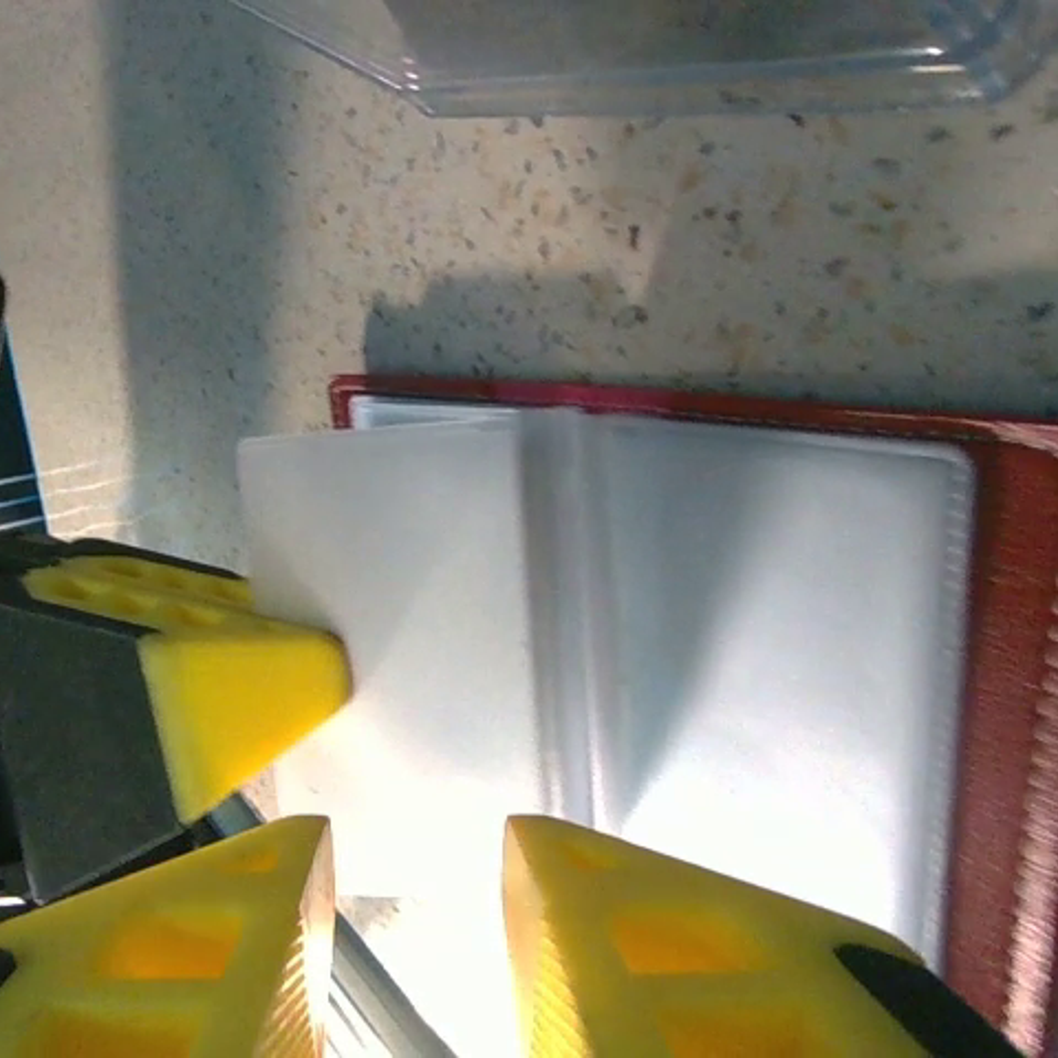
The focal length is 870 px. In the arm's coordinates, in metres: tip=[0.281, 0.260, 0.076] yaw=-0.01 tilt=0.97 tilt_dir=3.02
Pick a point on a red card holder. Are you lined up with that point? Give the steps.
Red card holder: at (1041, 472)
Going straight down, the gripper lands at: (751, 693)
Gap right in the image ≈ 0.027 m
Gap up in the image ≈ 0.038 m
Image right, in the arm's axes = (cos(yaw), sin(yaw)) = (cos(-0.01), sin(-0.01)) = (1.000, -0.010)
Image up, in the arm's axes = (-sin(yaw), cos(yaw)) = (0.010, 1.000)
Move = gap right × image right + gap up × image up = 0.027 × (1.000, -0.010) + 0.038 × (0.010, 1.000) = (0.027, 0.038) m
Goal = tip + move = (0.281, 0.260) + (0.027, 0.038) = (0.308, 0.298) m
Length of the move = √(0.027² + 0.038²) = 0.047 m
Lined up (within 0.02 m)? 0.047 ≥ 0.02, so no
